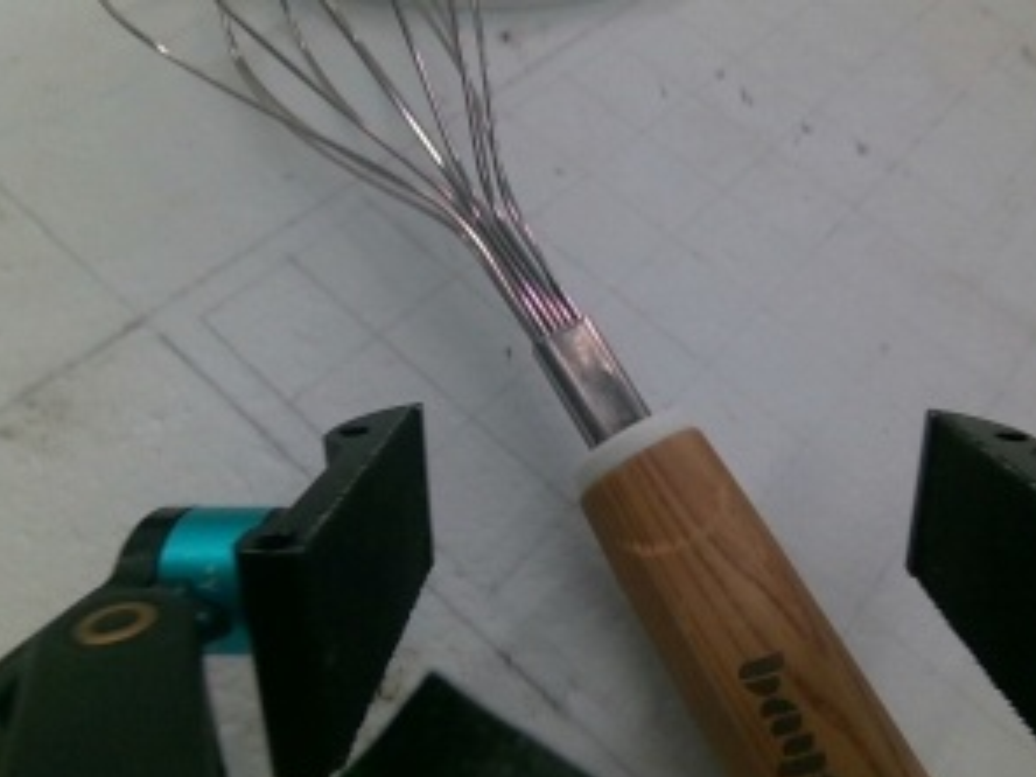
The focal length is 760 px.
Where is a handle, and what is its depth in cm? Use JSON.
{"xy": [733, 593], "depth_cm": 10.4}
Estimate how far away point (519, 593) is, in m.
0.12
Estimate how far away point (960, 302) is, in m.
0.17
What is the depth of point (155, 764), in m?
0.05
